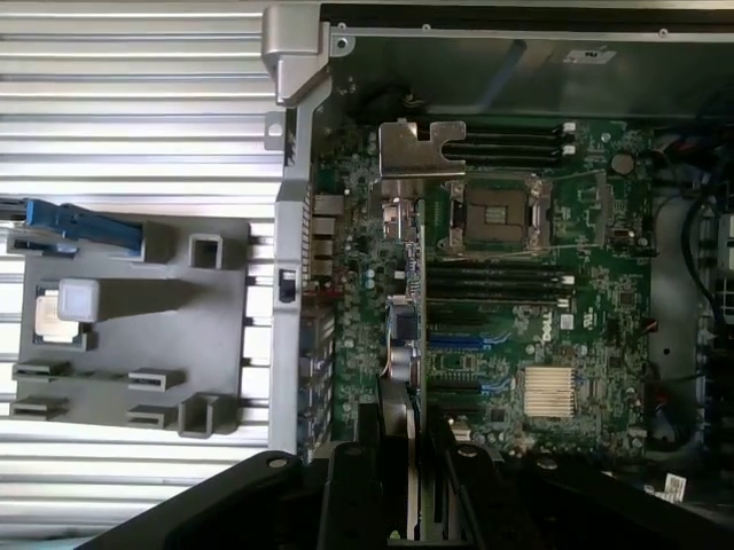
### distance from camera to the motherboard @ (528, 297), in meters? Number only.
0.402

### Depth estimate for the spot at pixel (578, 76), please. Answer in meters. Number only.
0.329

### So is the spot at pixel (195, 355) further from the camera than 0.2 m, would you say?
yes

### Which is farther from the spot the photo was taken from, the spot at pixel (257, 49) or the spot at pixel (703, 447)?
spot at pixel (257, 49)

### How far is the spot at pixel (257, 49) away from the motherboard @ (528, 297), in meters? Number only.
0.350

### Roughly how far is the spot at pixel (435, 235) from the spot at pixel (195, 355) in the actual scene, in meters? Number only.
0.255

### What's the range from the camera to the spot at pixel (435, 235), in meters? Number only.
0.410

### Estimate the camera's range to the spot at pixel (24, 315). Answer in meters. Number only.
0.438

